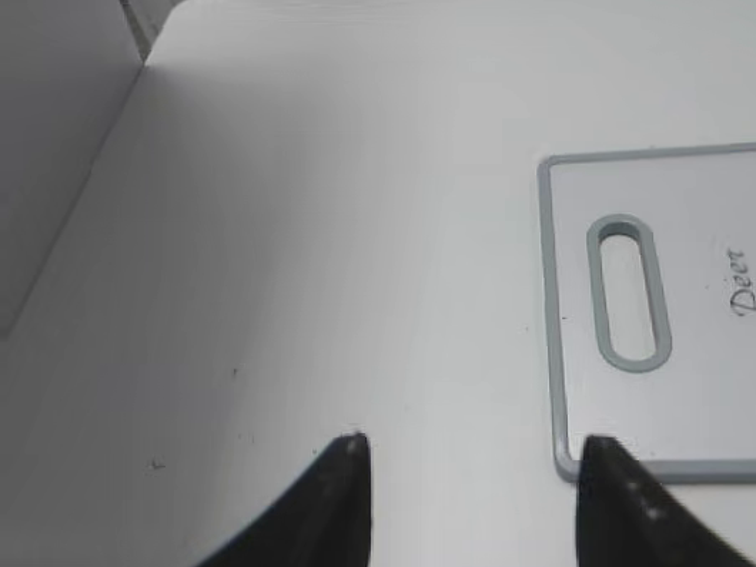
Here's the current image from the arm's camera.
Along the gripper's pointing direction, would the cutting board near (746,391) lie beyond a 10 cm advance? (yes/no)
Yes.
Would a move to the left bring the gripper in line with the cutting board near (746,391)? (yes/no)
No.
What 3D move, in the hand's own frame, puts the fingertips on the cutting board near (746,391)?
14.4 cm to the right, 9.8 cm down and 22.3 cm forward.
